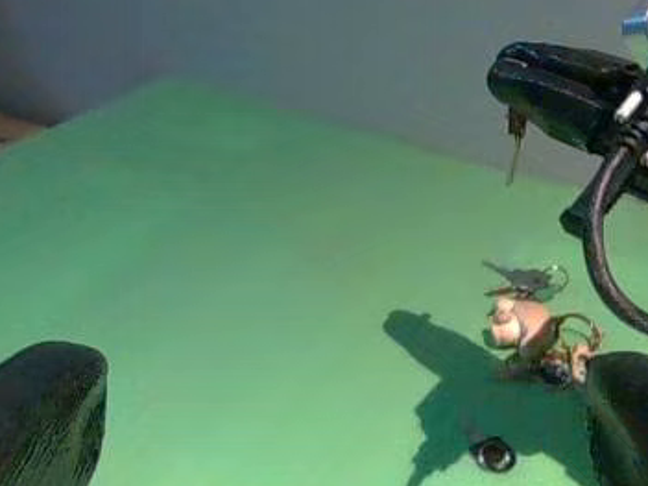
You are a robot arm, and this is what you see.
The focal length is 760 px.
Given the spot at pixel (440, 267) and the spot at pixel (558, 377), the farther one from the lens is the spot at pixel (440, 267).
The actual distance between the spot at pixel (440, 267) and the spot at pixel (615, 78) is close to 26.7 centimeters.
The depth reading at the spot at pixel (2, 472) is 6.4 centimeters.
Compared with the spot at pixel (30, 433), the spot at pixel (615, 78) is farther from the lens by 21.9 centimeters.
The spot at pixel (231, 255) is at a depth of 54.3 centimeters.
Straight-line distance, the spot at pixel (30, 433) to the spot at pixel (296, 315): 42.1 centimeters.
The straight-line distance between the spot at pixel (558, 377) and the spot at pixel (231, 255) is 23.8 centimeters.
